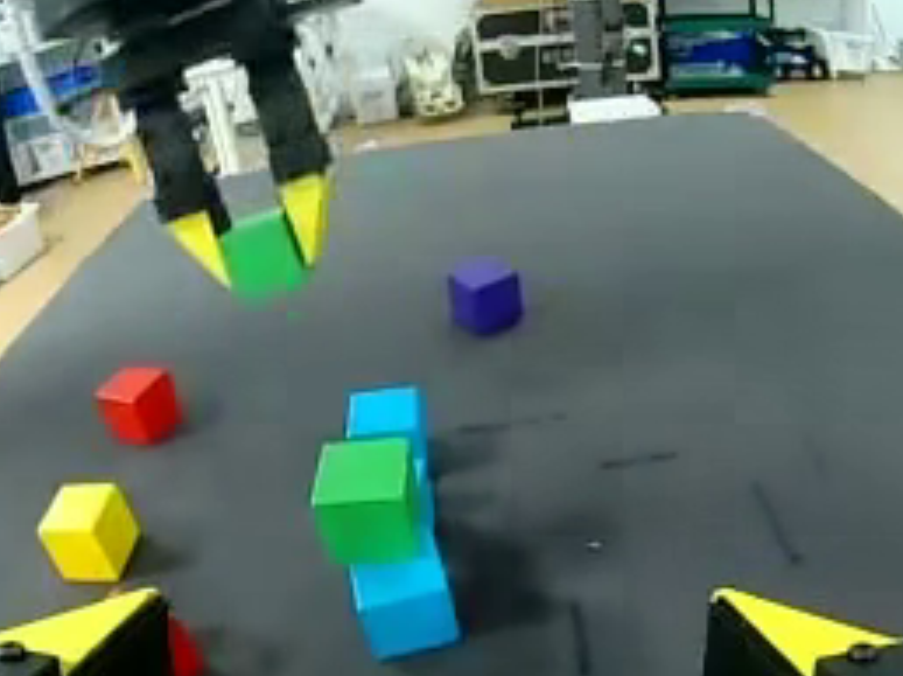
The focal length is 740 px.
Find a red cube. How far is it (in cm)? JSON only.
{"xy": [141, 411], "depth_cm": 35.0}
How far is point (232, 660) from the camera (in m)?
0.239
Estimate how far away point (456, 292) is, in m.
0.418
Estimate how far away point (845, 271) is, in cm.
42.3
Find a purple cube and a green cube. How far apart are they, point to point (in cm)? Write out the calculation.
Purple cube: pixel (484, 288), depth ≈ 40.0 cm
Green cube: pixel (365, 474), depth ≈ 23.1 cm
Difference in the image plane ≈ 8.3 cm
Depth difference = 40.0 − 23.1 = 16.9 cm
Straight-line distance = √(difference in the image plane² + depth difference²) = √(8.3² + 16.9²) = 18.8 cm
